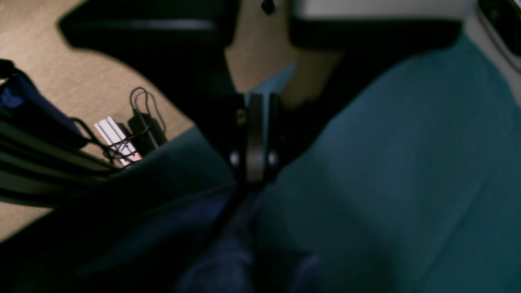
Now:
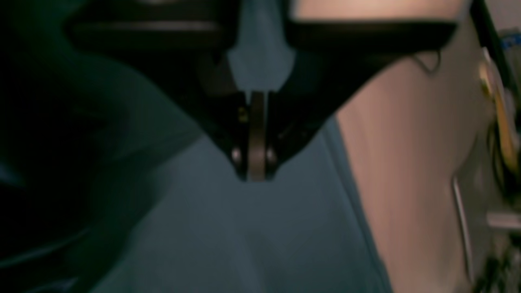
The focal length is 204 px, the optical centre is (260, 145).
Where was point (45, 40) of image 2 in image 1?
[319, 184]
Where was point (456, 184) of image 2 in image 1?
out of view
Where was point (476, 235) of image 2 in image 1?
out of view
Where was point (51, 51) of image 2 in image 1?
[328, 193]
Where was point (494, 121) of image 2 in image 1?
out of view
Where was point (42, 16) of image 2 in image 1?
[304, 162]
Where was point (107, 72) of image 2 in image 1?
[371, 194]
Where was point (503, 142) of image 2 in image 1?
out of view
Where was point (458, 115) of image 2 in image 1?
out of view
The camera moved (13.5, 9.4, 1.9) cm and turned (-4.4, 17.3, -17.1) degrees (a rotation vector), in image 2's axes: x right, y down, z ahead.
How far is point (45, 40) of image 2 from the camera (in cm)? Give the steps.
In image 1: (319, 184)
Lens distortion: too large to triangulate
Depth: about 14.7 cm
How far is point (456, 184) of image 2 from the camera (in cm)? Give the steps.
In image 1: out of view, so can't triangulate
Depth: about 49.0 cm
